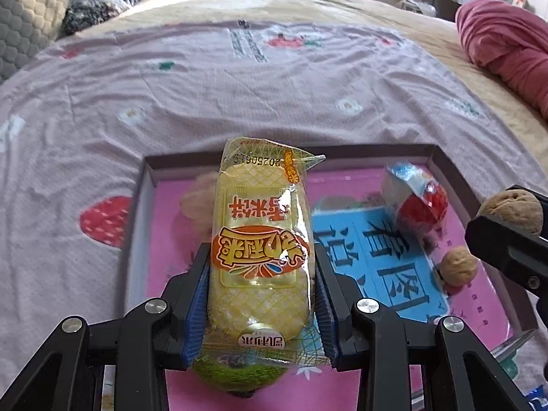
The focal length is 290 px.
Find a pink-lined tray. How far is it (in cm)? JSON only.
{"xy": [309, 407], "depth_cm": 13.4}
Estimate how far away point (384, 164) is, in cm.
28.4
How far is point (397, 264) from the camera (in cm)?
20.9
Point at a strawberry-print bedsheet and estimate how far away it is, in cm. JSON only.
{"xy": [44, 169], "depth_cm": 25.4}
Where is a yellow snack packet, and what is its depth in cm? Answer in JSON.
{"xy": [260, 302], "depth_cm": 9.1}
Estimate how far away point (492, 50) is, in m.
0.552
